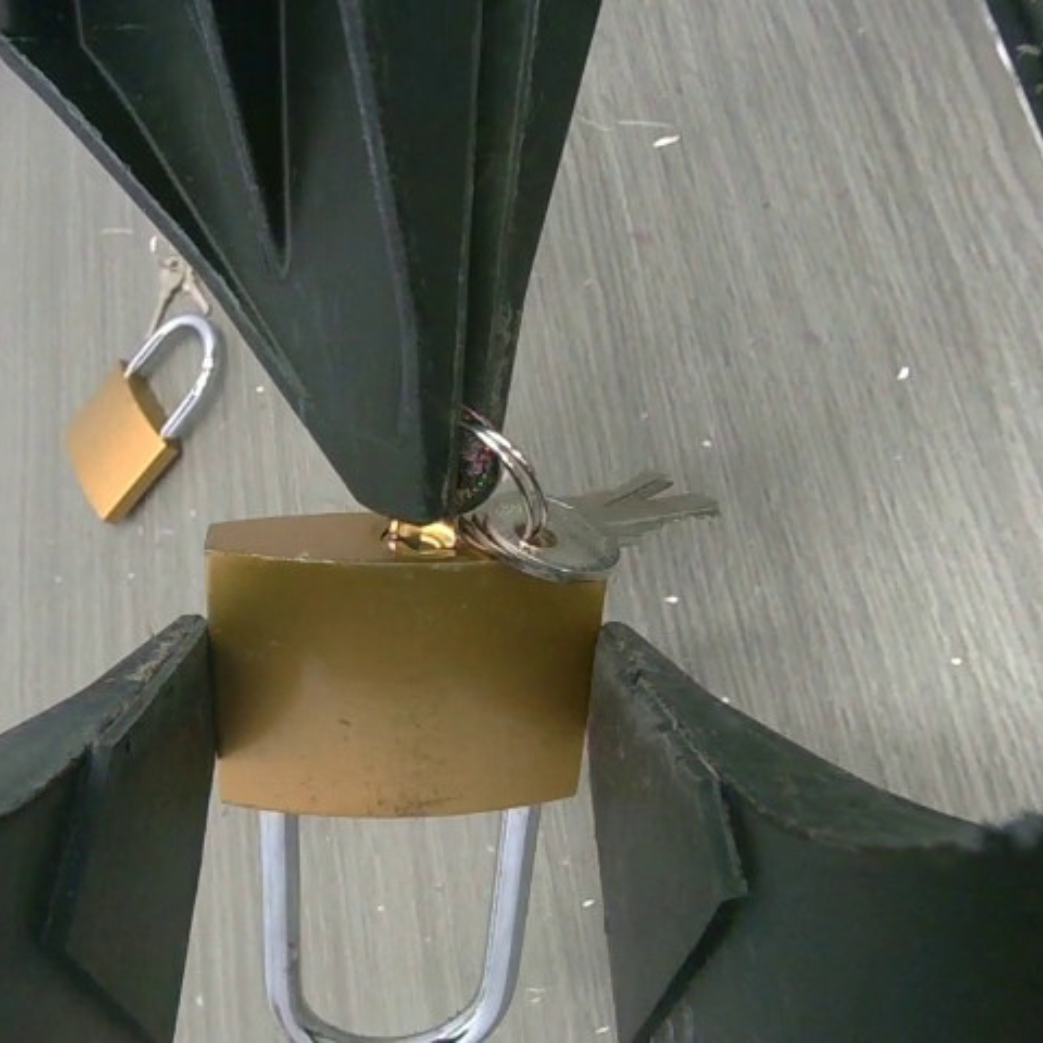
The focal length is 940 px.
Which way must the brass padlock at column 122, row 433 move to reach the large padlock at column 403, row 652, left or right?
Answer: Right.
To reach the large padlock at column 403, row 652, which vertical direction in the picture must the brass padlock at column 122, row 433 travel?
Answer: Down.
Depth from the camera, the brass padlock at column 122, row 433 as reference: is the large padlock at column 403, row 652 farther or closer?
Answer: Closer.
